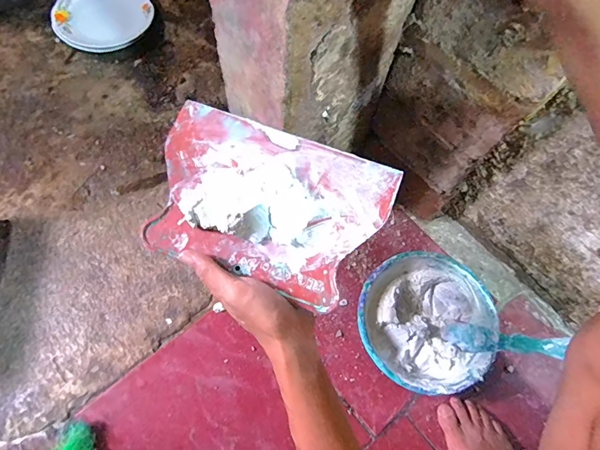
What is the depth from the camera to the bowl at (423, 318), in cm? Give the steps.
Edges: (428, 251), (428, 395)
Actual size across the view ~ 21.8 cm
Apparent size = 395 - 251 = 144 px
Focal length ~ 390 px
Depth = focal length * actual size / apparent size = 390 * 21.8 / 144 = 59.0 cm
